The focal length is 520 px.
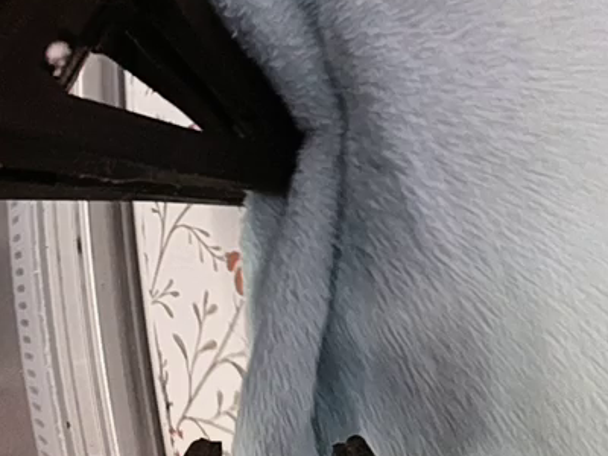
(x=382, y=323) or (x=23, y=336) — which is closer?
(x=382, y=323)

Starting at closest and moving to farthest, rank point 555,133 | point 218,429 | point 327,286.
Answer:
point 555,133 → point 327,286 → point 218,429

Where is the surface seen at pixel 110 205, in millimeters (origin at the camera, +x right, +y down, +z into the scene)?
(-92, -10, 234)

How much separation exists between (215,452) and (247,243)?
0.056 meters

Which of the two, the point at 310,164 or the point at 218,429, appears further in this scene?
the point at 218,429

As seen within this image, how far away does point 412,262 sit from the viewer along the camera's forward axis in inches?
4.51

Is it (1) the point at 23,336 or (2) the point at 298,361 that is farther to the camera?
(1) the point at 23,336

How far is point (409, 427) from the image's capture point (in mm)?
117

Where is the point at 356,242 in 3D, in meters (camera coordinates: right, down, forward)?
(0.012, 0.003, 0.123)

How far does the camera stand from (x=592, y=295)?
0.093 metres

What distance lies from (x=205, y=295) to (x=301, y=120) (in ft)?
0.246

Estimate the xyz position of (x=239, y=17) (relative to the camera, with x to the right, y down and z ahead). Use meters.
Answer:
(-0.015, -0.049, 0.114)

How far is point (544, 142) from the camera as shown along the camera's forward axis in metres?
0.098

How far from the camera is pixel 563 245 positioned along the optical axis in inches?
3.81

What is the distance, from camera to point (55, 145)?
3.35 inches

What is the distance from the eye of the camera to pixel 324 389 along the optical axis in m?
0.128

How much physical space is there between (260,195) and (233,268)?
4.2 centimetres

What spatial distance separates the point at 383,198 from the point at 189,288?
8.9 cm

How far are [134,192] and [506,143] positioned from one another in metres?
0.084

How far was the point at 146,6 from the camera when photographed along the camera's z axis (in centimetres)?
10.7

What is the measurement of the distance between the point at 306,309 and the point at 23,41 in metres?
0.079

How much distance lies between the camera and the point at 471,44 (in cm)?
10.6

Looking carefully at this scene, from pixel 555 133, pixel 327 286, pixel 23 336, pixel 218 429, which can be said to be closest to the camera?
pixel 555 133
